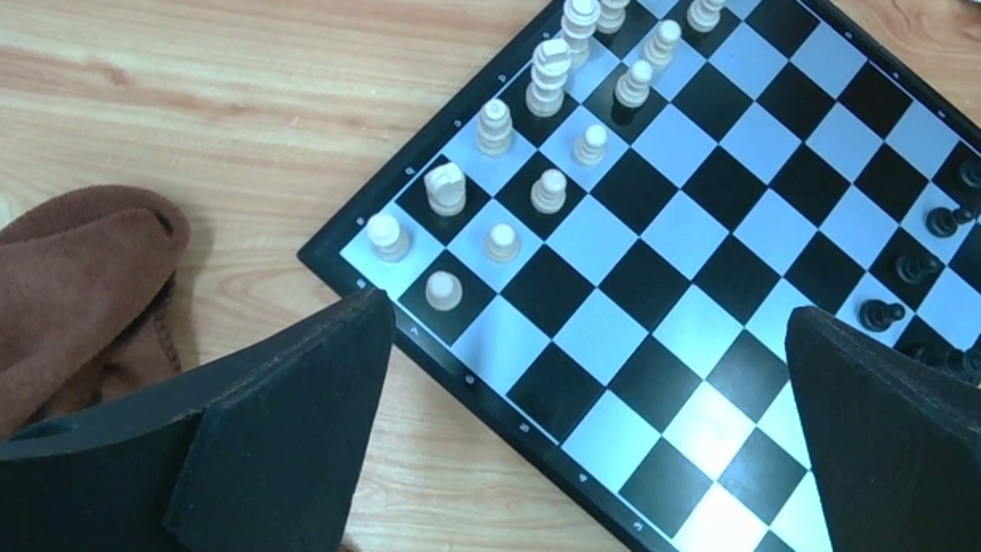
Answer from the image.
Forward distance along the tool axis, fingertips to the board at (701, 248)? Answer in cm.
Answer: 12.3 cm
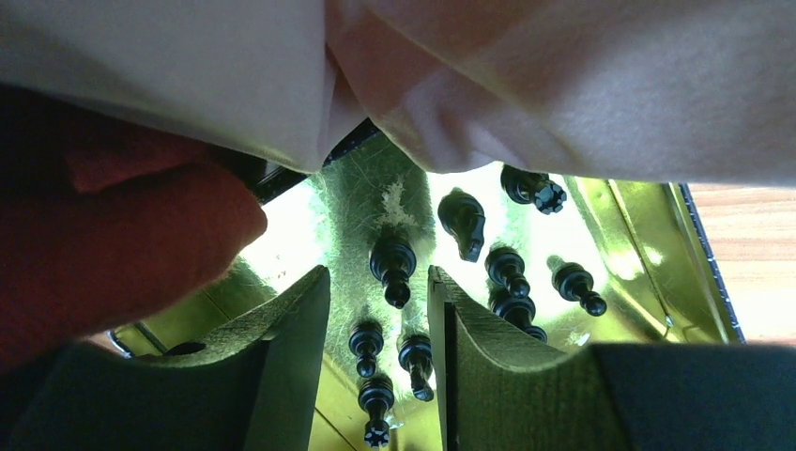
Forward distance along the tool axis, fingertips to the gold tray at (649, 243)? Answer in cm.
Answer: 2.4 cm
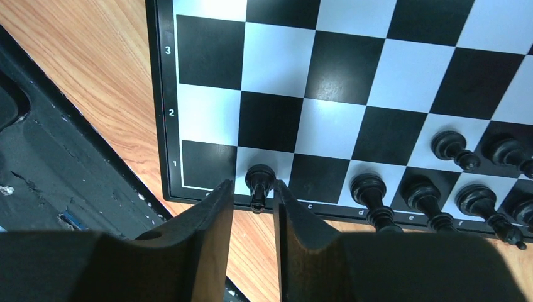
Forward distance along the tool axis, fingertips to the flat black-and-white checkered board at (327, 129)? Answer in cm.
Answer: 1.8 cm
